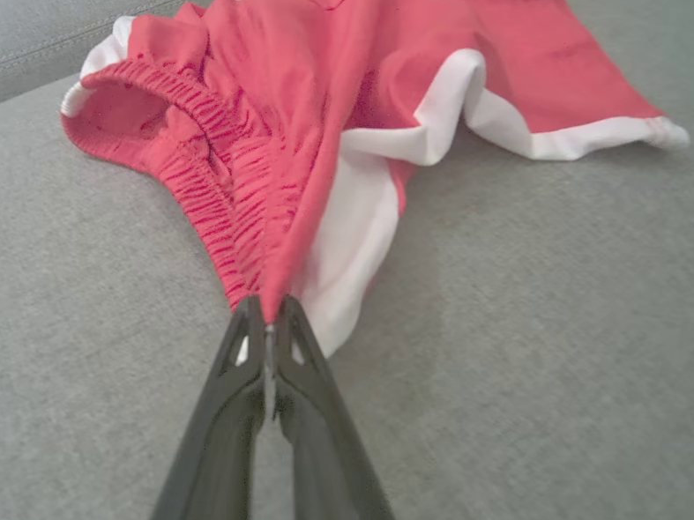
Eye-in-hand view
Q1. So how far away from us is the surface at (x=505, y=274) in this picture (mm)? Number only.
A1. 165

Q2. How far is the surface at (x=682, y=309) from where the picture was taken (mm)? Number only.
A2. 164

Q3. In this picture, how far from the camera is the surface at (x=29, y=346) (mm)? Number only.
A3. 133

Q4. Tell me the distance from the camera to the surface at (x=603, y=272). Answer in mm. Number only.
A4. 169

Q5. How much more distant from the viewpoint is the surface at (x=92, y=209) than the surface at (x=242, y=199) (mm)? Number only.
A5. 25

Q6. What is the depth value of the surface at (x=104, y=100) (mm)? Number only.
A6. 182

